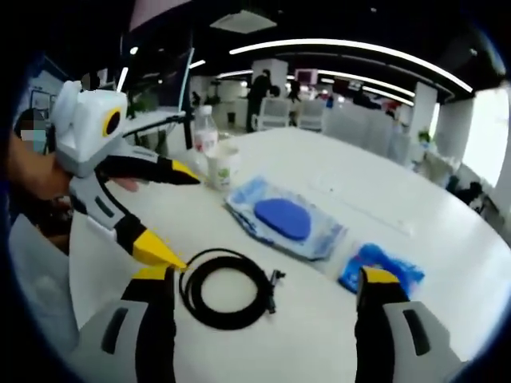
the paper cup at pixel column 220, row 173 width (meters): 0.067
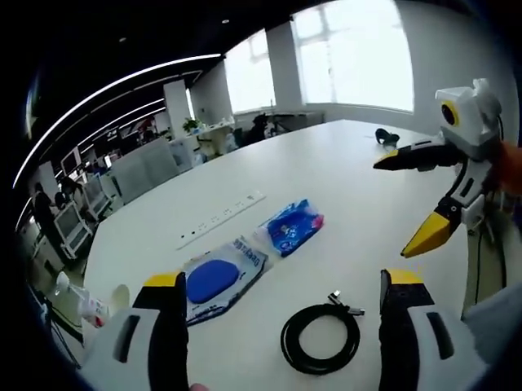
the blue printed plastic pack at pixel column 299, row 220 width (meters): 0.084
